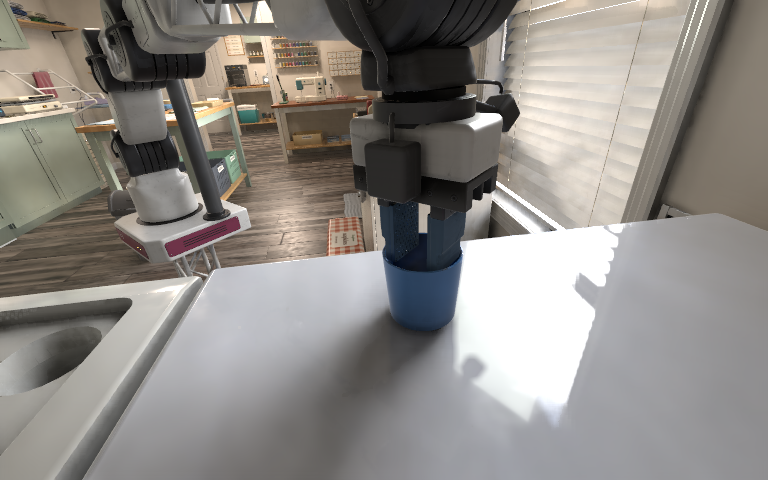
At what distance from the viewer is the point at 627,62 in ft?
2.321

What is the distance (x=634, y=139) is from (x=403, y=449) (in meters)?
0.821

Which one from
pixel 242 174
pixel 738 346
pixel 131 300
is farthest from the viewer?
pixel 242 174

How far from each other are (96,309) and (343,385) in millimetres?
300

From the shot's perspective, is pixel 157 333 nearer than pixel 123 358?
No

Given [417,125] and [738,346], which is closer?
[417,125]

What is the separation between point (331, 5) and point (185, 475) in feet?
0.936

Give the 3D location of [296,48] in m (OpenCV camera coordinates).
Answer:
(-1.176, -2.573, 4.400)

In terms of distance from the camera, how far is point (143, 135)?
0.971 m

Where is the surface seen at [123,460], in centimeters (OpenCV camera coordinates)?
(-15.8, 13.4, 19.9)

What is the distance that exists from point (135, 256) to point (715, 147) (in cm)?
299.1

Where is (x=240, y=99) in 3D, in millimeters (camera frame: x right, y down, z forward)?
(-3061, -2997, 6987)

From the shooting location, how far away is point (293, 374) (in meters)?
0.249

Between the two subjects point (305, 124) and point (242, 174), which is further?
point (305, 124)

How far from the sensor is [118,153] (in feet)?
3.388

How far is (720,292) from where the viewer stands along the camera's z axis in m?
0.305

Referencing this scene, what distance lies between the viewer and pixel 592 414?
209 millimetres

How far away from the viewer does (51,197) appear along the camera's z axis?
121.53 inches

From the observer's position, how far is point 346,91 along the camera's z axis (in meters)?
4.728

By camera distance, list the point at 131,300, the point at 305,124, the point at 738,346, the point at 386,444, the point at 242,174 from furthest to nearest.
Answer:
the point at 305,124, the point at 242,174, the point at 131,300, the point at 738,346, the point at 386,444

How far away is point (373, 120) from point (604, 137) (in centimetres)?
79.8

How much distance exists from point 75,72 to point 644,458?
6201 millimetres

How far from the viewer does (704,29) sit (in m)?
0.482
